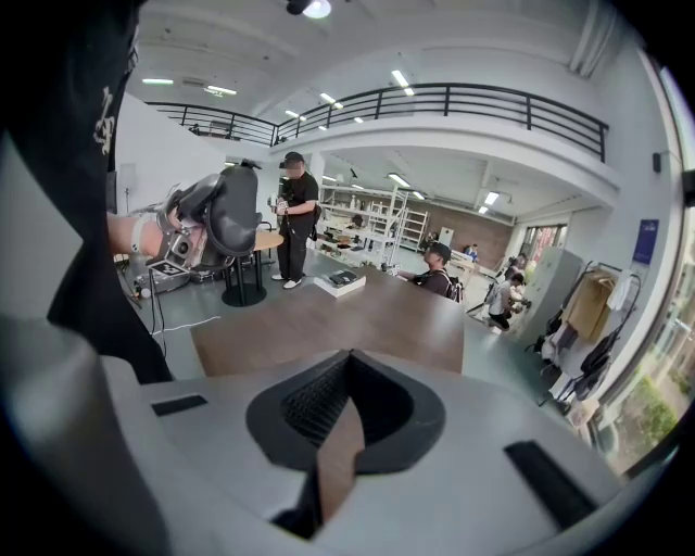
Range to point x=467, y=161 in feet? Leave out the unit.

7.8

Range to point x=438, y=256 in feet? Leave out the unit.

4.7

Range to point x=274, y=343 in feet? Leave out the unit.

1.6

